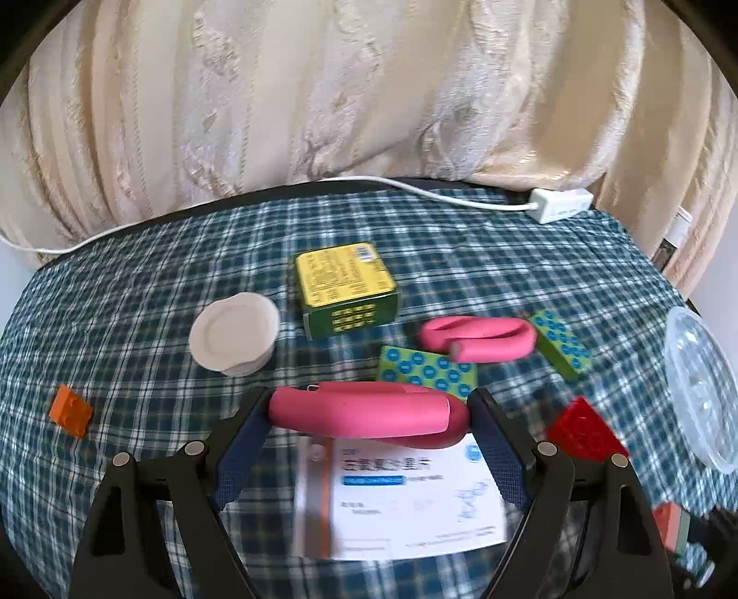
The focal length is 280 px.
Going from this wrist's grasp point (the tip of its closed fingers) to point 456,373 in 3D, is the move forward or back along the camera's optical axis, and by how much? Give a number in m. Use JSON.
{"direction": "forward", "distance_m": 0.035}

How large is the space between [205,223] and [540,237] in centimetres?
43.6

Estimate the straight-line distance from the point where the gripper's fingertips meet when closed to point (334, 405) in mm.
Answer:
37

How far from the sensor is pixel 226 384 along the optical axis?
0.556 ft

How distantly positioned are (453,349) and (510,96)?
1.115 feet

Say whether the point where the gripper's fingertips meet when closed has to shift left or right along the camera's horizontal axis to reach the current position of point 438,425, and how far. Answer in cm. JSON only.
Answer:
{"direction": "right", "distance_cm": 2.6}

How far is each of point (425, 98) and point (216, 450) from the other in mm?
358

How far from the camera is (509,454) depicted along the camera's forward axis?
0.071m

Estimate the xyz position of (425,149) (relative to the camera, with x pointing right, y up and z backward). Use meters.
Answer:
(0.074, 0.215, -0.326)

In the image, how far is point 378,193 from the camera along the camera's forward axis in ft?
1.181

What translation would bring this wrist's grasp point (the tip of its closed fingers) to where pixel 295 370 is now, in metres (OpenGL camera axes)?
(-0.049, -0.004, -0.050)

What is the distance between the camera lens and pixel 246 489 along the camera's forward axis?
12.3 centimetres

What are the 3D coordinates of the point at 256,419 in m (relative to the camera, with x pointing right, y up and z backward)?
(-0.041, -0.038, -0.091)

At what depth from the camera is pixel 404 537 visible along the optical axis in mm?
98

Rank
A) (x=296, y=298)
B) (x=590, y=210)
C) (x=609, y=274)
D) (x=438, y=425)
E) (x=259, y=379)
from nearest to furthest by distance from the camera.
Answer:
(x=438, y=425)
(x=259, y=379)
(x=296, y=298)
(x=609, y=274)
(x=590, y=210)

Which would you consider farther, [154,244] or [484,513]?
[154,244]

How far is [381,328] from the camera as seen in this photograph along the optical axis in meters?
0.207

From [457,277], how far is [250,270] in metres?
0.191

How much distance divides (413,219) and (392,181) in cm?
8.9

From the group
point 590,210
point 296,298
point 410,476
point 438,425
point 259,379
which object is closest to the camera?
point 438,425

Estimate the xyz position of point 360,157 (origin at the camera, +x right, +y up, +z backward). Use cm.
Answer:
(-1.3, 20.8, -34.2)

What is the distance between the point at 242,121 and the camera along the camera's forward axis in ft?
0.905

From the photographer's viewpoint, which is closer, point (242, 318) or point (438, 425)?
point (438, 425)

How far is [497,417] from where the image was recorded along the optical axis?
0.284 ft

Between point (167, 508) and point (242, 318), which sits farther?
point (242, 318)

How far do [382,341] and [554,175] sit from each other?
35.5cm

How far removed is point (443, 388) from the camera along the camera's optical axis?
6.26 inches
